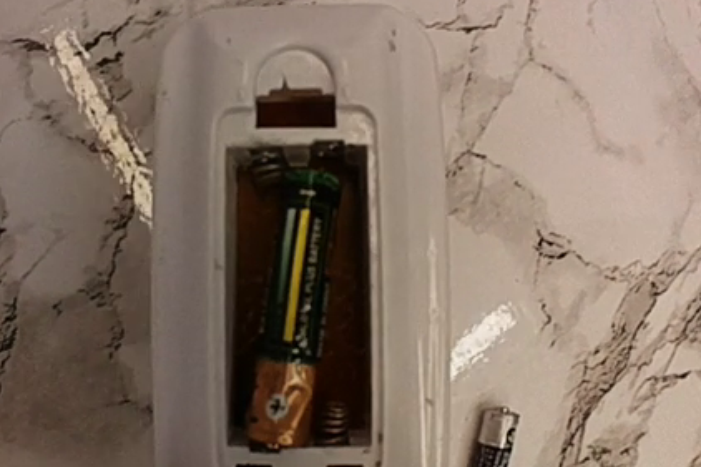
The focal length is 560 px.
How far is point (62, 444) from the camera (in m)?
0.117
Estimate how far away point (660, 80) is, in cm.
17.4
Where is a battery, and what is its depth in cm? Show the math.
Position in the image: (294, 316)
Edge pixels: (275, 449), (314, 169)
Size in pixels = √((314 − 275)² + (449 − 169)²) = 283 px
True size ≈ 4.3 cm
Distance = focal length × true size ÷ size in pixels = 560 × 4.3 ÷ 283 = 8.5 cm
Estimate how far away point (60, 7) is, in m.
0.129
